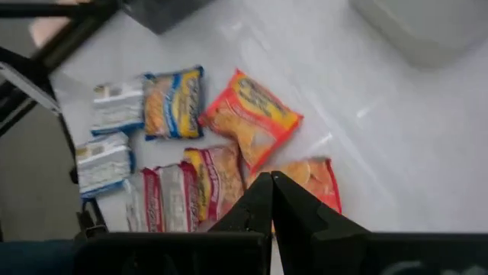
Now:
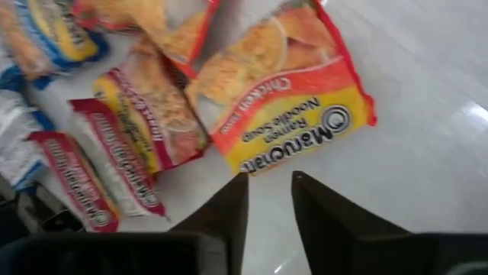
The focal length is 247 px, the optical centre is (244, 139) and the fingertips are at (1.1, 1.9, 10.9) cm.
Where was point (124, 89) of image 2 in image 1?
[207, 164]
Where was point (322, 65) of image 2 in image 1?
[324, 194]
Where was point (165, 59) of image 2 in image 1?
[239, 158]
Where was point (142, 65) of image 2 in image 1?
[225, 156]
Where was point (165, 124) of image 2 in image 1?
[223, 193]
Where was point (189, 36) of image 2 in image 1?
[259, 154]
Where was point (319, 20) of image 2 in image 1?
[328, 171]
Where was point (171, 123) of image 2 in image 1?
[227, 193]
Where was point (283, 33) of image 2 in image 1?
[309, 171]
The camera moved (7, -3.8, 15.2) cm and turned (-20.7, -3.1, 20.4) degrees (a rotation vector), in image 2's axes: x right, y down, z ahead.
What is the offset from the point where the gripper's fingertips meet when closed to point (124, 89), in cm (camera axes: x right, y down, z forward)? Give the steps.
Match in image 1: (207, 164)
Lens distortion: small
Without the rotation = (207, 164) rotated by (20.7, 3.1, -20.4) degrees = (215, 85)
Parallax in x = 215 - 124 = 91 px
Pixels from centre = 215 - 244 = -29 px
Depth = (focal length * move right - pixels from centre * move ahead) / parallax = (247 * 7 - (-29) * 15.2) / 91 = (1729 - (-440.8)) / 91 = 2169.8 / 91 = 23.8 cm
Right of the camera = (x - centre x) * depth / focal length = (124 - 244) * 23.8 / 247 = -11.6 cm
Down from the camera = (y - centre y) * depth / focal length = (89 - 139) * 23.8 / 247 = -4.8 cm
Offset = (right, down, depth) - fingertips = (-11.6, -4.8, 23.8) - (1.1, 1.9, 10.9) = (-12.7, -6.7, 12.9) cm
Between the fingers? no
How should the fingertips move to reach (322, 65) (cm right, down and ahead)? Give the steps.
Match in image 1: (324, 194)
Lens distortion: small
Without the rotation = (324, 194) rotated by (20.7, 3.1, -20.4) degrees = (338, 71)
Parallax in x = 338 - 322 = 16 px
Pixels from centre = 338 - 244 = 94 px
Depth = (focal length * move right - pixels from centre * move ahead) / parallax = (247 * 7 - 94 * 15.2) / 16 = (1729 - 1428.8) / 16 = 300.2 / 16 = 18.8 cm
Right of the camera = (x - centre x) * depth / focal length = (322 - 244) * 18.8 / 247 = 5.9 cm
Down from the camera = (y - centre y) * depth / focal length = (65 - 139) * 18.8 / 247 = -5.6 cm
Offset = (right, down, depth) - fingertips = (5.9, -5.6, 18.8) - (1.1, 1.9, 10.9) = (4.8, -7.5, 7.9) cm
Between the fingers? no
